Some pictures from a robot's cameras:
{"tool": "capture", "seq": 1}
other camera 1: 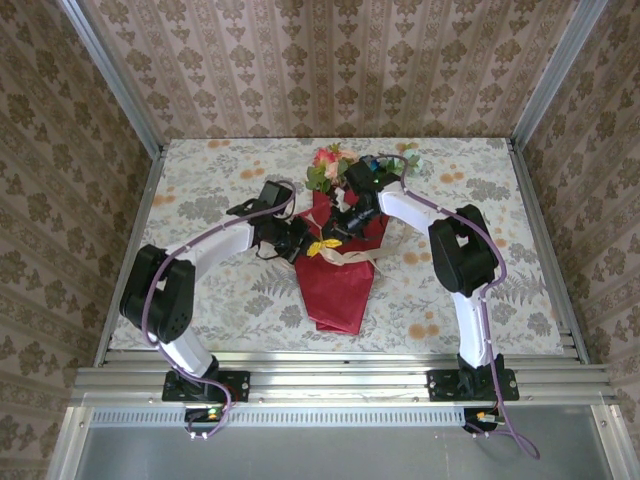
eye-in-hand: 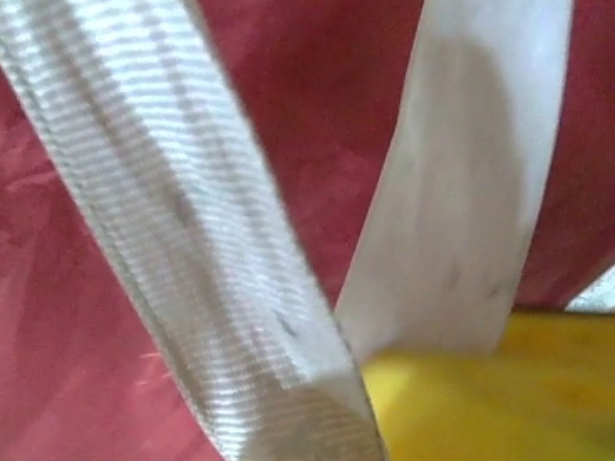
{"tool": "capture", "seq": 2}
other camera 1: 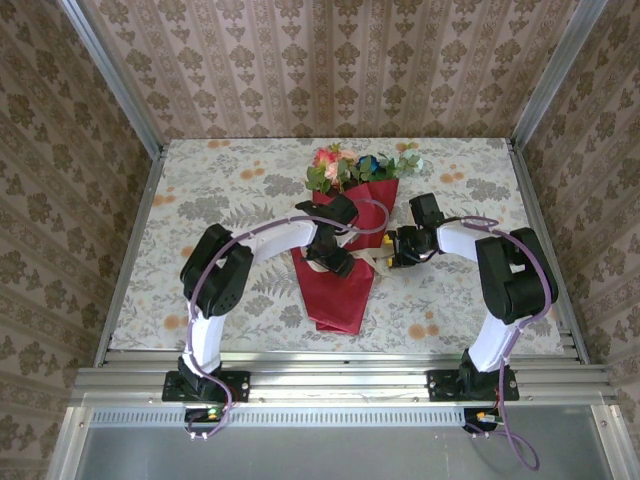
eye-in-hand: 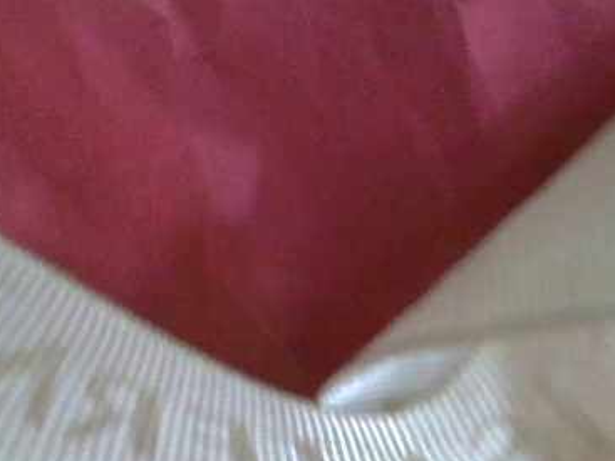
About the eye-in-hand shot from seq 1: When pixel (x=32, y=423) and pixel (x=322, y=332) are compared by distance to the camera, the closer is pixel (x=322, y=332).
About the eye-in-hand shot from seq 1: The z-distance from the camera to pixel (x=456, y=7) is 14.5 centimeters.
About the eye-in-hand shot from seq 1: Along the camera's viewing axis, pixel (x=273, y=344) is 7.6 centimeters out.
